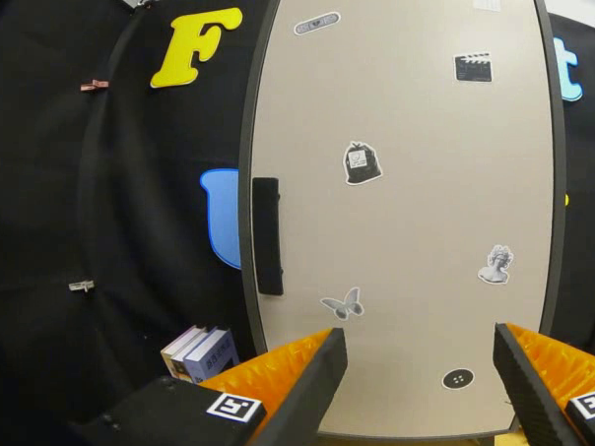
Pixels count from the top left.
Query: Camera-to-clapperboard at <474, 67> range in mm? Reply in plain English.
Result: The camera is separated from the clapperboard at <474, 67> by 298 mm.
Query: Please tell me the depth of the bust at <496, 264> as seen from the camera. Measure in mm. Reply in plain English.
Result: The image puts the bust at <496, 264> at a depth of 320 mm.
Query: Say the depth of the butterfly at <345, 306>. Measure in mm. Reply in plain English.
Result: Measured from the camera, the butterfly at <345, 306> is 382 mm away.
Query: Is the dark vertical handle at <266, 235> in excess of 200 mm from the lens?
Result: yes
